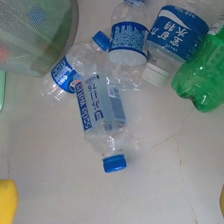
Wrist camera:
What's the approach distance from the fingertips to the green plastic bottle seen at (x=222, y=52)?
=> The green plastic bottle seen at (x=222, y=52) is 14.5 cm ahead.
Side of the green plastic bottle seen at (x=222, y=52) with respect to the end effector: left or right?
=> Going by the photo, right.
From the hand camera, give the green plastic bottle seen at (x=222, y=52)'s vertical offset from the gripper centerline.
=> Offset is 3.0 cm up.
